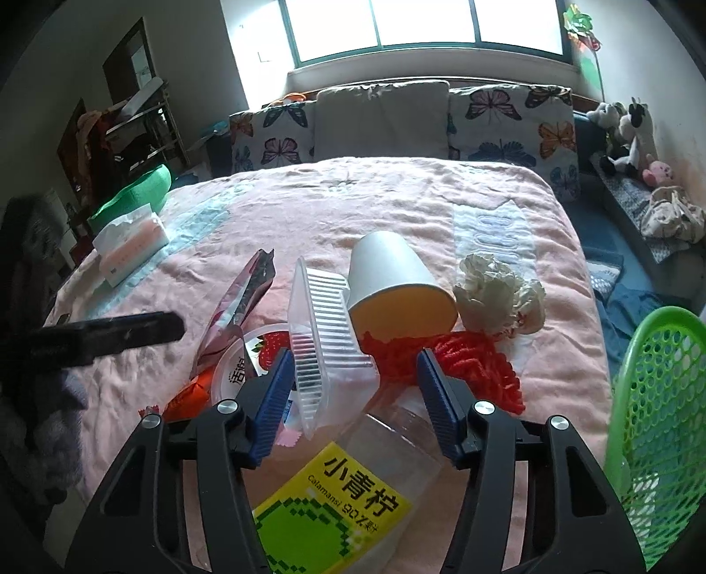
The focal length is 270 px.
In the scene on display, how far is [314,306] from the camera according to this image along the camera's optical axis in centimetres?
12.6

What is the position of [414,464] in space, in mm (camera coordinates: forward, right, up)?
(103, 27, -82)

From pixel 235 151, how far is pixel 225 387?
1.42 meters

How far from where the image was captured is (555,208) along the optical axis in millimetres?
285

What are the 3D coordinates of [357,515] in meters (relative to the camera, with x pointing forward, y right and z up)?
(0.087, 0.001, -0.100)

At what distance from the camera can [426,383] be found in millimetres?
101

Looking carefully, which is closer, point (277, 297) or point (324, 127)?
point (277, 297)

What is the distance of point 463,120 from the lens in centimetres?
83.5

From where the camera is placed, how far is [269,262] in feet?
0.75

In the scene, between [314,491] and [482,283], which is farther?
[482,283]

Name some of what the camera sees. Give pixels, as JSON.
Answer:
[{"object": "clear plastic tray", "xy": [328, 348]}]

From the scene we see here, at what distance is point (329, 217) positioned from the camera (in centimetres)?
34.8

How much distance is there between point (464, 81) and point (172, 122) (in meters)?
1.96

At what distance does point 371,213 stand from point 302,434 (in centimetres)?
27.0

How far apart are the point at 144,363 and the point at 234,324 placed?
164 mm

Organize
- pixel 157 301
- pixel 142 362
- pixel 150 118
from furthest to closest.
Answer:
pixel 150 118 → pixel 157 301 → pixel 142 362

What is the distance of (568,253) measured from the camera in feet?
0.73

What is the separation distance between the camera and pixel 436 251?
265 millimetres
